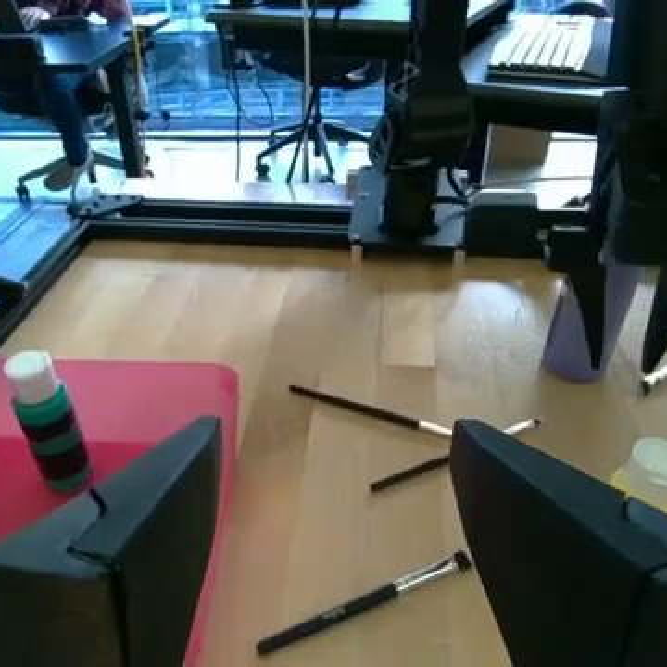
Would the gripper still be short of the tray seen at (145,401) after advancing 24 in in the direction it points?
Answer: No
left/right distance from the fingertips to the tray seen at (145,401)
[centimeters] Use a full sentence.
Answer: The lateral move that lines the hand up with the tray seen at (145,401) is 10.5 cm to the left.
